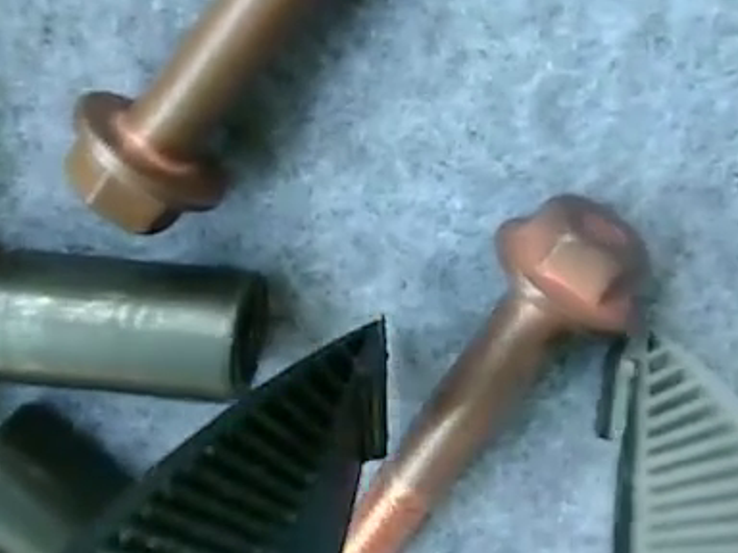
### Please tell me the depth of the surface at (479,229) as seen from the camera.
113 mm.

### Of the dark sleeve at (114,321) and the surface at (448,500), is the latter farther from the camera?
Yes.

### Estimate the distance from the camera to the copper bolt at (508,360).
112 mm.

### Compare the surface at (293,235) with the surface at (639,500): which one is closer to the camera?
The surface at (639,500).

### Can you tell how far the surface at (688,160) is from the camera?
105 mm.

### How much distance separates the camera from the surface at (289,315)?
123 mm.

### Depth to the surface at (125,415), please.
134 mm.

